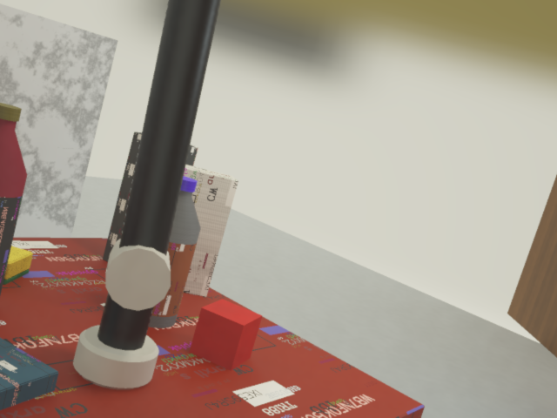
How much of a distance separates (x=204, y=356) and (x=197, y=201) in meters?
0.257

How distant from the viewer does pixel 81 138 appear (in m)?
1.204

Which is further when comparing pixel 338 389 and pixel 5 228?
pixel 338 389

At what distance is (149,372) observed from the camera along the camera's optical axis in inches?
25.36

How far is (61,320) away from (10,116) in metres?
0.235

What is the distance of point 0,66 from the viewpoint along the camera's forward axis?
1043mm

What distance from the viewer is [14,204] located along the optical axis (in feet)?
2.256

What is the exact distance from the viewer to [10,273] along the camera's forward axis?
804 mm

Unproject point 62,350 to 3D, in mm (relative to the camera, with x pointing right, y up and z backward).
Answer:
(-222, -145, -673)

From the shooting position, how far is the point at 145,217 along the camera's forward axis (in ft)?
2.003

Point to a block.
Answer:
(225, 333)

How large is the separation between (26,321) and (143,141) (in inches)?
10.31

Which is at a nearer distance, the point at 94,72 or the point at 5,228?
the point at 5,228

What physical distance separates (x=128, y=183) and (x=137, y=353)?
0.398 m

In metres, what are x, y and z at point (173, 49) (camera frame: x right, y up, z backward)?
(-0.094, 0.142, -0.585)

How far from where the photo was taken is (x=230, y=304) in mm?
793

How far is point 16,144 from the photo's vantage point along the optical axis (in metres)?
0.684
